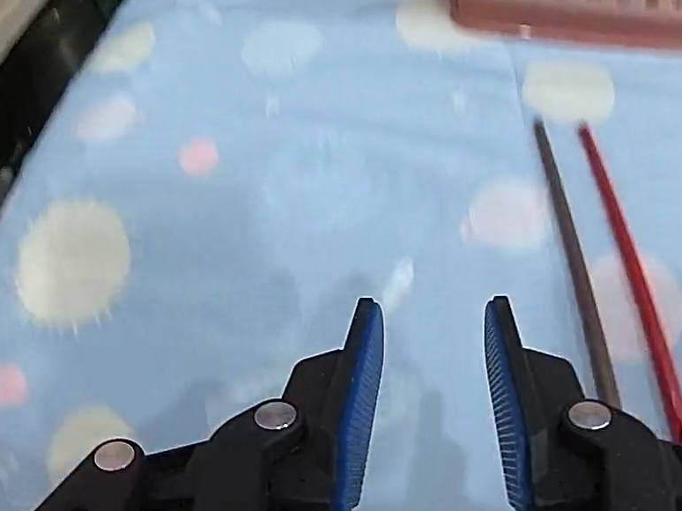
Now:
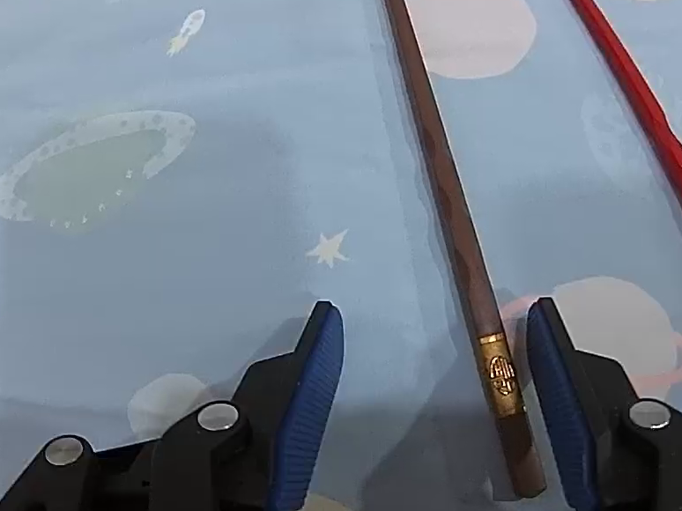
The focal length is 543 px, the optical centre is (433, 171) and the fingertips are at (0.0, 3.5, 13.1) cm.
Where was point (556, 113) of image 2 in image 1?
out of view
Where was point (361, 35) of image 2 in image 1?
[553, 307]
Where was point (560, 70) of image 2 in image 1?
out of view
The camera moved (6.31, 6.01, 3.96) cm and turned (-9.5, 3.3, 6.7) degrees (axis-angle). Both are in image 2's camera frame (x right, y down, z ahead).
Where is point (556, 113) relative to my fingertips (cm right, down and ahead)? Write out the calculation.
Match in image 1: out of view, so can't triangulate
Estimated depth ≈ 16.0 cm
Right of the camera = (x - centre x) · depth / focal length = (556 - 433) · 16.0 / 543 = 3.6 cm
Down from the camera = (y - centre y) · depth / focal length = (113 - 171) · 16.0 / 543 = -1.7 cm
Offset = (right, down, depth) - fingertips = (3.6, -1.7, 16.0) - (0.0, 3.5, 13.1) = (3.6, -5.2, 2.9) cm
Would the fingertips close on that exact spot? no
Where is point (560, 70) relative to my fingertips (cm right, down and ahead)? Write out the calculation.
Match in image 1: out of view, so can't triangulate
Estimated depth ≈ 16.8 cm
Right of the camera ≈ 4.1 cm
Down from the camera ≈ -3.2 cm
Offset = (right, down, depth) - fingertips = (4.1, -3.2, 16.8) - (0.0, 3.5, 13.1) = (4.1, -6.7, 3.7) cm
Would the fingertips close on that exact spot? no
